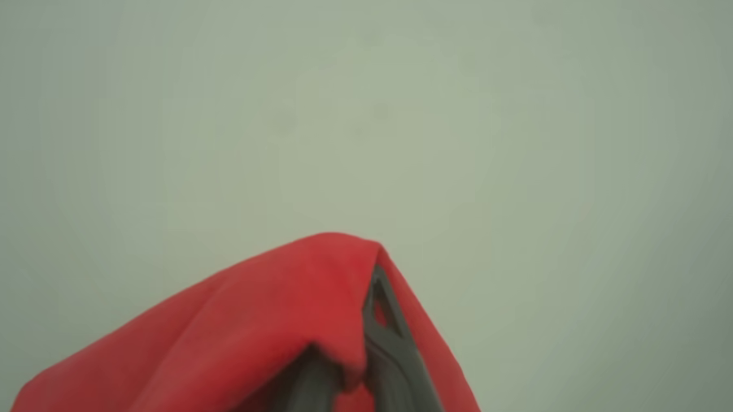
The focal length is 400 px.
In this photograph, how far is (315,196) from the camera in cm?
49.7

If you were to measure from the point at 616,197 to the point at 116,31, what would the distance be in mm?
611

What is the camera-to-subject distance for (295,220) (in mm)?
500

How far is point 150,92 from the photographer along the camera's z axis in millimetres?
462

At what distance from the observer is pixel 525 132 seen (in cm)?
49.7

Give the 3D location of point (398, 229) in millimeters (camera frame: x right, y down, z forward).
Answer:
(41, 30, 510)

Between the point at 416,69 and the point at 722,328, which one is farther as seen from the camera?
the point at 722,328

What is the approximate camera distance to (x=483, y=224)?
0.516 m

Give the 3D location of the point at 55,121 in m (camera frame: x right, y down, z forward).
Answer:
(-0.343, -0.093, 0.455)

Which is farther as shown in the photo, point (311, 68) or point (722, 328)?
point (722, 328)

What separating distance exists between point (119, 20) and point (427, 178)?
1.221ft

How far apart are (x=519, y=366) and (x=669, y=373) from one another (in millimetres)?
241

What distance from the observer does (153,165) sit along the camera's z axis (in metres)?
0.474

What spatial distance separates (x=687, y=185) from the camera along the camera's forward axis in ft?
1.662

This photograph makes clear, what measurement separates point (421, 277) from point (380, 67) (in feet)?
0.845

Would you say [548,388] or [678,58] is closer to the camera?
[678,58]

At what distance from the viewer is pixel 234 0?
45.0cm

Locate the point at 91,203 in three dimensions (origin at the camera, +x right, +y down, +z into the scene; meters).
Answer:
(-0.321, -0.003, 0.472)

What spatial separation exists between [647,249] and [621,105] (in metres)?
0.195

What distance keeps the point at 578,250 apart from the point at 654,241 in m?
0.102

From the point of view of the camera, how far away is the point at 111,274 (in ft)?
1.592
